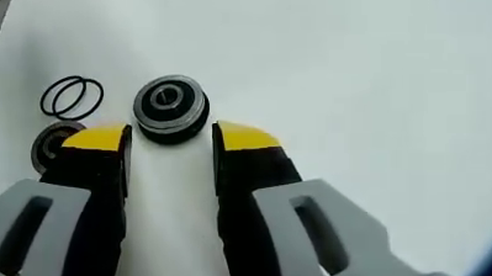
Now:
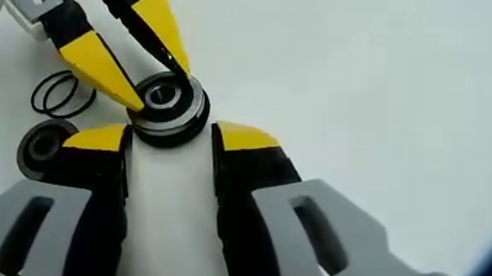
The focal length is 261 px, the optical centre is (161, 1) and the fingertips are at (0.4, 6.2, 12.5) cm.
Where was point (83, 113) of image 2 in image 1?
[91, 115]
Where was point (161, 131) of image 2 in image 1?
[164, 129]
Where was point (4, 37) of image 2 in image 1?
[10, 40]
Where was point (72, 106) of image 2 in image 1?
[81, 109]
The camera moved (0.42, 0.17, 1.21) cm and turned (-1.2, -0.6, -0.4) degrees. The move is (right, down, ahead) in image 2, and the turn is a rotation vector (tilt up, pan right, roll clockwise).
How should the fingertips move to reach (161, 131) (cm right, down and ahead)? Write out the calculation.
Same point in image 1: (164, 129)
Lens distortion: too large to triangulate
Estimated depth: about 11.2 cm
Right of the camera: about 0.0 cm
Down from the camera: about 6.1 cm
Offset = (right, down, depth) - fingertips = (0.0, 6.1, 11.2) - (0.4, 6.2, 12.5) = (-0.4, -0.1, -1.3) cm
Between the fingers? yes
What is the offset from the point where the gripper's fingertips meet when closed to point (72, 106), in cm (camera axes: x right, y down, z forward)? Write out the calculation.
Same point in image 1: (81, 109)
Lens distortion: noticeable, but triangulation still works here
With the camera's turn undone = (81, 109) rotated by (1.2, 0.6, 0.4) degrees = (84, 102)
Shift in x = 84 - 72 = 12 px
Pixels from centre = 84 - 161 = -77 px
Depth = (focal length * move right - pixels from centre * move ahead) / shift = (261 * 0.42 - (-77) * 1.21) / 12 = (109.62 - (-93.17)) / 12 = 202.79 / 12 = 16.9 cm
Right of the camera: about -6.4 cm
Down from the camera: about 7.5 cm
Offset = (right, down, depth) - fingertips = (-6.4, 7.5, 16.9) - (0.4, 6.2, 12.5) = (-6.8, 1.3, 4.4) cm
Between the fingers? no
